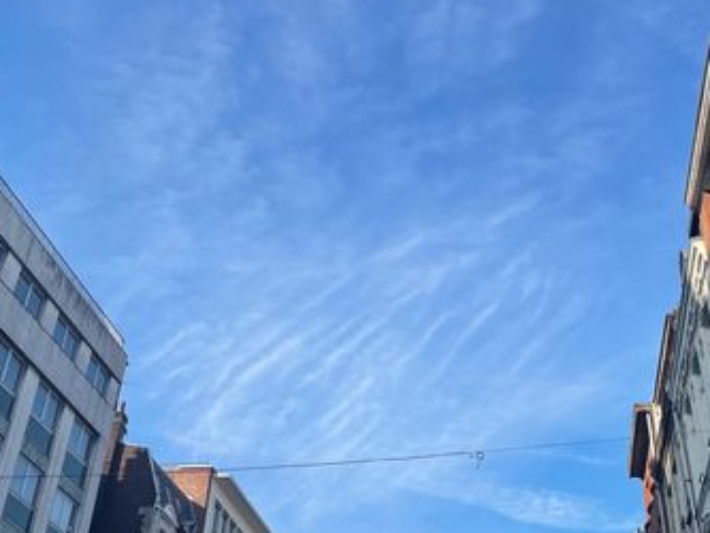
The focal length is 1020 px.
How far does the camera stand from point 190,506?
191ft

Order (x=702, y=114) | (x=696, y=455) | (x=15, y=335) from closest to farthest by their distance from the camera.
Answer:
(x=702, y=114) → (x=696, y=455) → (x=15, y=335)

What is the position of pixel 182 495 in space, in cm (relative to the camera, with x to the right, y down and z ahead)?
(-970, 1283, 5762)

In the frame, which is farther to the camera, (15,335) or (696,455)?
(15,335)

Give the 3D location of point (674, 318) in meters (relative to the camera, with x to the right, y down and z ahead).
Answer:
(11.02, 1.79, 35.45)

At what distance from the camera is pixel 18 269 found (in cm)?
4060

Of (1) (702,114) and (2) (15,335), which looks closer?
(1) (702,114)

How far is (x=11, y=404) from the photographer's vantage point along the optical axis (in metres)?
40.1

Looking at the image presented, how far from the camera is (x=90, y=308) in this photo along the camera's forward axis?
155ft

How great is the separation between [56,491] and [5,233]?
1122 cm

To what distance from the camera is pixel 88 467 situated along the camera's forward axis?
4629 cm

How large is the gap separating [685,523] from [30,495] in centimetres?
2487

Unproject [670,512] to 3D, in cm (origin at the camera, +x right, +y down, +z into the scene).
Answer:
(1217, 949, 3995)

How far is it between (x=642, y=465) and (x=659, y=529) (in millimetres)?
5311

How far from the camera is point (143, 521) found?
51126 mm

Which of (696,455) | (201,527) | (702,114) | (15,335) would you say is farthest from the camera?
(201,527)

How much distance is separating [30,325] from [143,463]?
48.5ft

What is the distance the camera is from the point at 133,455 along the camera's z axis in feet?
177

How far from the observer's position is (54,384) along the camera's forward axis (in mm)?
43302

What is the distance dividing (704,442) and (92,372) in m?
27.8

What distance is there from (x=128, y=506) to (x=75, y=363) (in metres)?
10.1

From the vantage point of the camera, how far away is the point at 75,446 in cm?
4531
